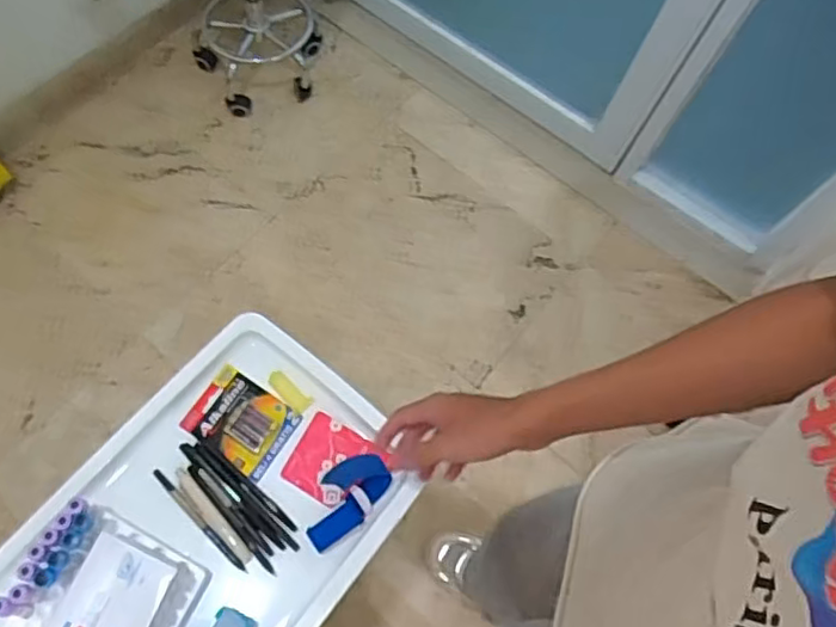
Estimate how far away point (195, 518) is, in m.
0.694
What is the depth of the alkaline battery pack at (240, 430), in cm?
75.5
